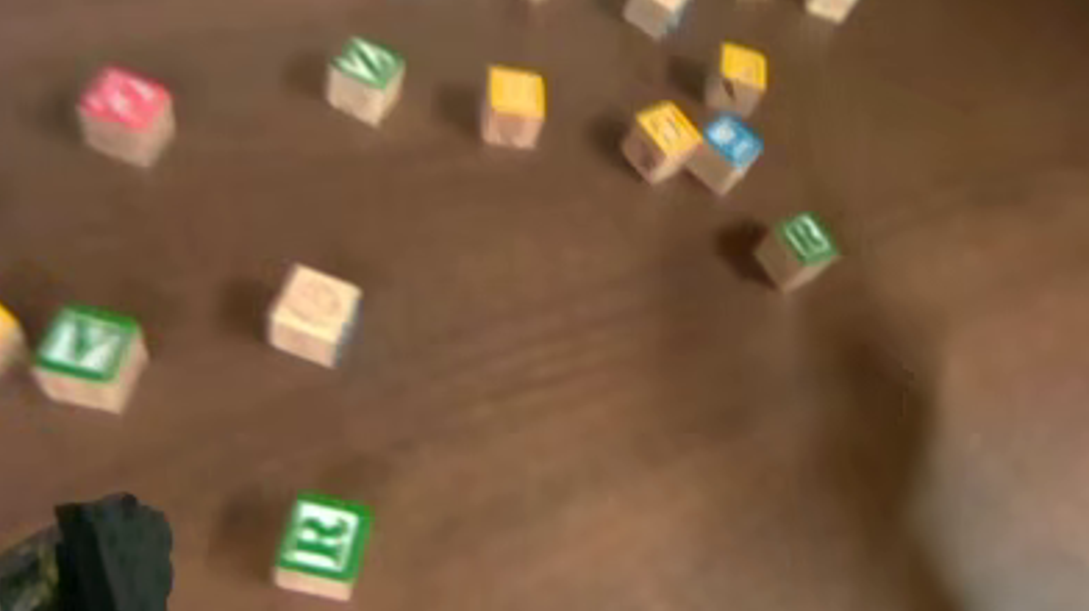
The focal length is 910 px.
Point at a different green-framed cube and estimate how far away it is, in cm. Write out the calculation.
Pixel: (93, 356)
Edges: (81, 403), (101, 310)
Span in pixels = √((101 - 81)² + (403 - 310)²) = 95 px
Actual span ≈ 3.8 cm
Depth = focal length × actual span / span in pixels = 910 × 3.8 / 95 = 36.4 cm
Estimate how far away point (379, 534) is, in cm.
39.2
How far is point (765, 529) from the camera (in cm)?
44.9
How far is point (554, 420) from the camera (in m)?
0.447
